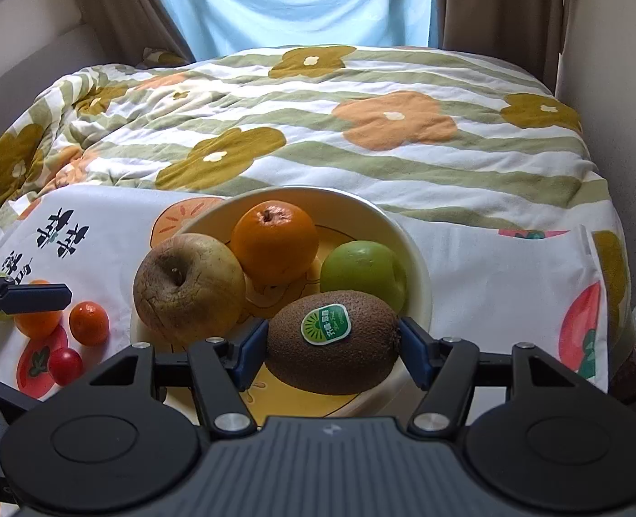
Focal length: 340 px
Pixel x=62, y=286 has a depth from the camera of 18.0cm.
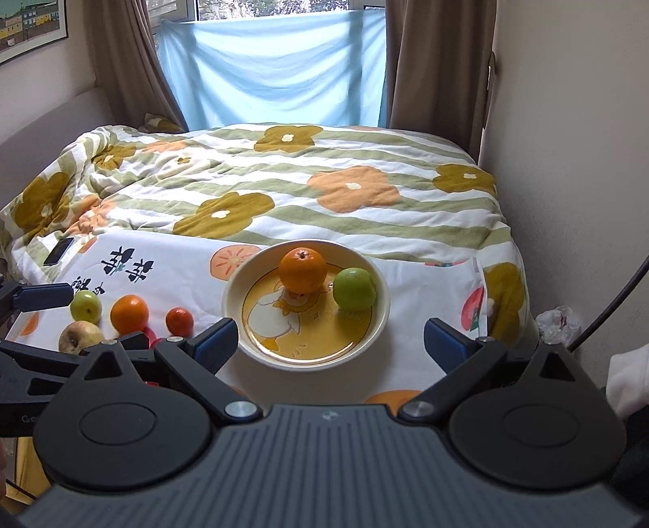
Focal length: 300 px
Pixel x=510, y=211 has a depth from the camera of 102.5cm.
